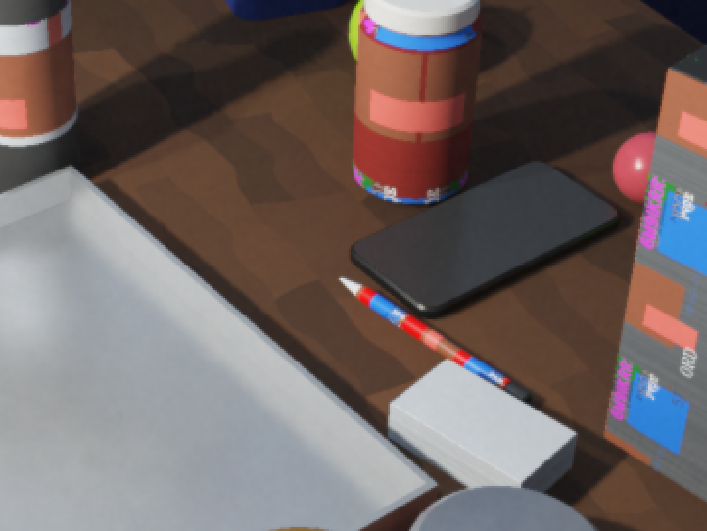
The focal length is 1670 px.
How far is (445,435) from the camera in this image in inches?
30.04

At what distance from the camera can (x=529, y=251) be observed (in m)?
0.894

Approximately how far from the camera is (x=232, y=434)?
784 mm

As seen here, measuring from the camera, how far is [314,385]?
2.576ft

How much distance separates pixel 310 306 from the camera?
864 mm

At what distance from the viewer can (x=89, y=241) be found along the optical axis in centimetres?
89.3

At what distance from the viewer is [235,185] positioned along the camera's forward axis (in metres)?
0.944

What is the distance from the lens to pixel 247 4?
3.548ft
